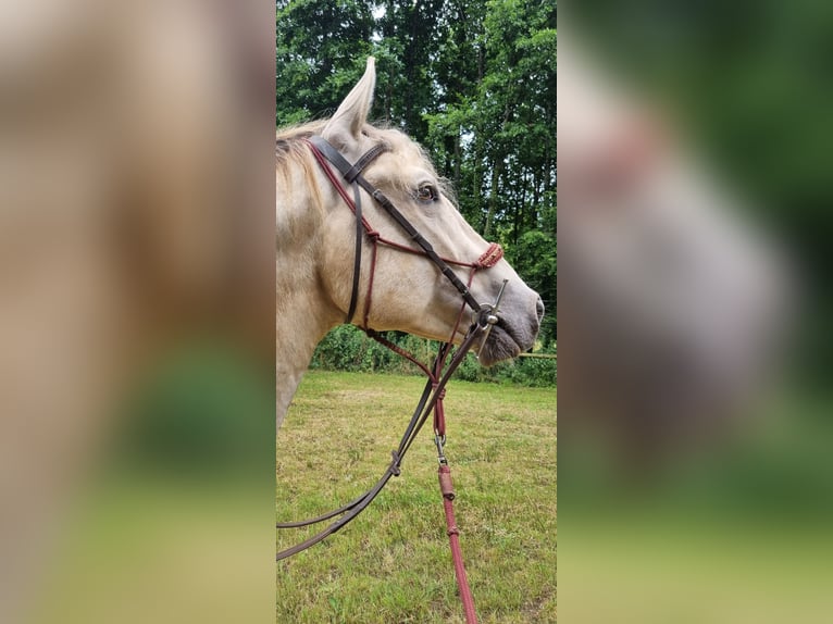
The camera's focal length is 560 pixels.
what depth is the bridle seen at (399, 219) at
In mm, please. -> 1341 mm
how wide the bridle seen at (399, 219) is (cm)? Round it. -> 28 cm
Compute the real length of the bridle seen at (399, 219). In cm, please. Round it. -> 57 cm
